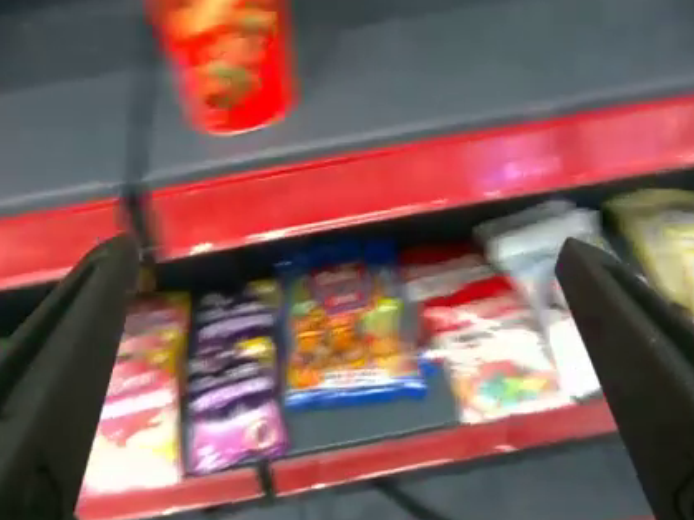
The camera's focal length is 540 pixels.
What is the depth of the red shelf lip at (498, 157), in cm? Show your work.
Real span ≈ 4.6 cm
Edges: (494, 130), (506, 197)
Span in the image = sqrt((506 - 494)^2 + (197 - 130)^2) = 68 px
Depth = focal length * real span / span in the image = 540 * 4.6 / 68 = 36.5 cm
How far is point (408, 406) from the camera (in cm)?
62.4
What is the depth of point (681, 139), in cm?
35.0
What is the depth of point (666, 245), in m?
0.717
